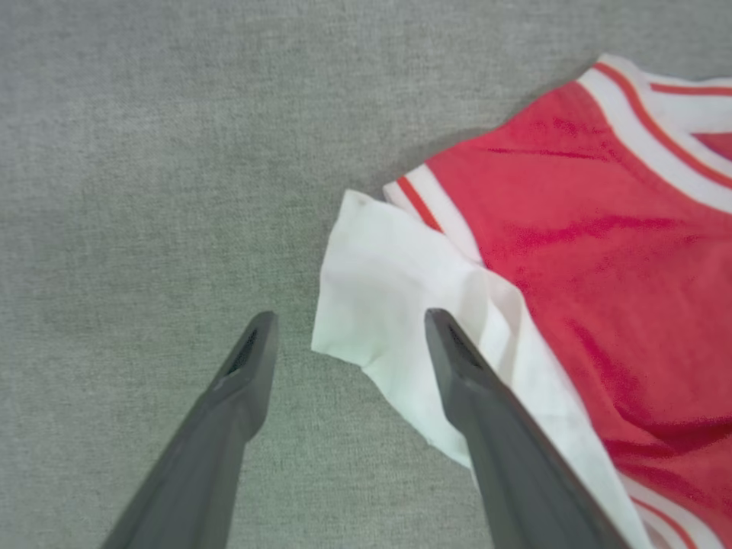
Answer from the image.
(1) Estimate how far from the lens pixel <205, 331> is.
1: 287 millimetres 2: 138 millimetres 3: 66 millimetres
Solution: 2
(2) Find the distance between pixel <27, 202> and the camera.
1: 131 millimetres 2: 72 millimetres 3: 22 millimetres 4: 40 millimetres
Solution: 1
(3) Estimate how far from the lens pixel <127, 240> is.
1: 133 millimetres 2: 468 millimetres 3: 249 millimetres 4: 71 millimetres
Solution: 1
(4) Depth estimate for pixel <436, 72>, please.
1: 131 millimetres 2: 266 millimetres 3: 540 millimetres
Solution: 1
(5) Work out how far pixel <389, 216> is from the camera's viewpoint.
1: 75 millimetres 2: 118 millimetres 3: 31 millimetres 4: 48 millimetres
Solution: 2
